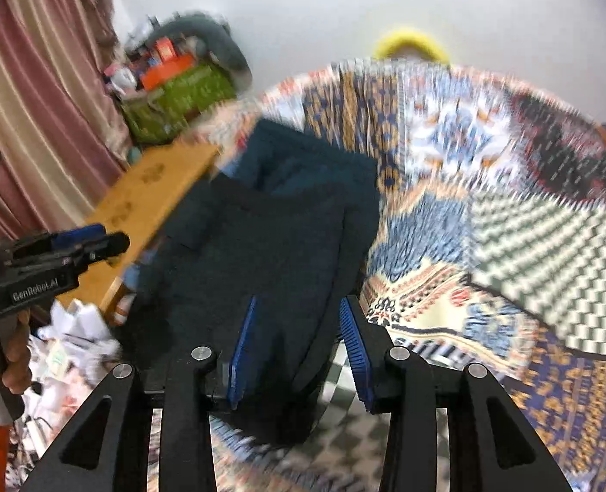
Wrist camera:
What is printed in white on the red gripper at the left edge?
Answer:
That gripper is black, not red; it reads "GenRobot.AI".
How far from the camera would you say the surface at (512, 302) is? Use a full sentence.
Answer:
Judging by eye, the surface at (512, 302) is 15.7 centimeters from the camera.
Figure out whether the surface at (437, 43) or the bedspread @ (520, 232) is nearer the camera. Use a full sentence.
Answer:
Of the bedspread @ (520, 232) and the surface at (437, 43), nearest the camera position is the bedspread @ (520, 232).
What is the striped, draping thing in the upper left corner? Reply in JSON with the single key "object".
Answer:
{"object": "curtain"}
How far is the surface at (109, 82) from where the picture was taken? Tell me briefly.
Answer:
The surface at (109, 82) is at a depth of 109.1 centimeters.
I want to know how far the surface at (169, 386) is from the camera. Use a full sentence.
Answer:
The camera is separated from the surface at (169, 386) by 6.0 centimeters.
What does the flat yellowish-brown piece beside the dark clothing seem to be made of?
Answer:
It seems to be made of wood.
